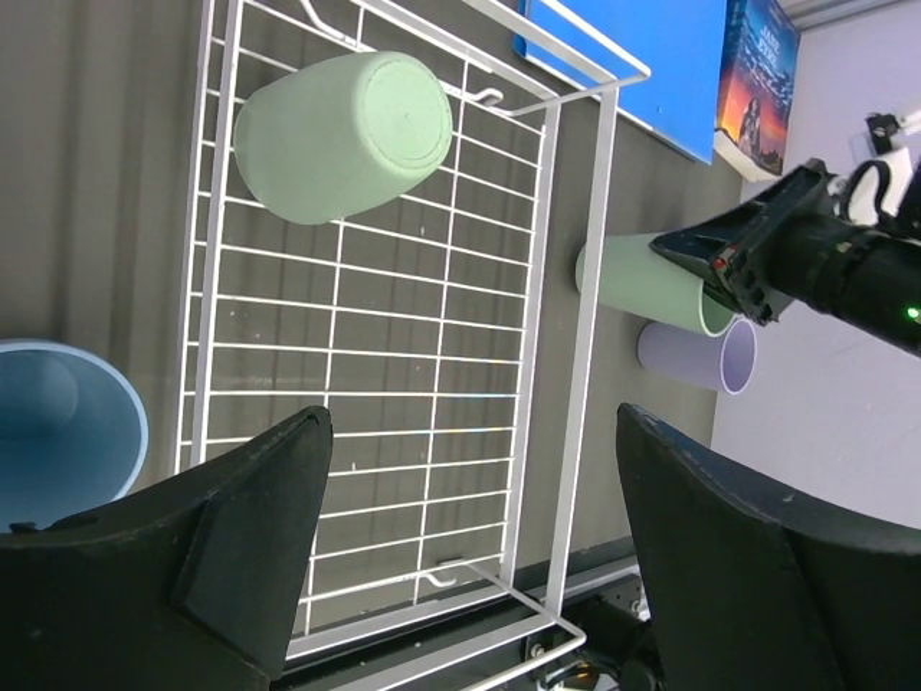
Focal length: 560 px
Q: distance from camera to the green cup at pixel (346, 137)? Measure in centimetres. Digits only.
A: 23.5
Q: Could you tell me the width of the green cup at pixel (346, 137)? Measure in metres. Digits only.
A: 0.069
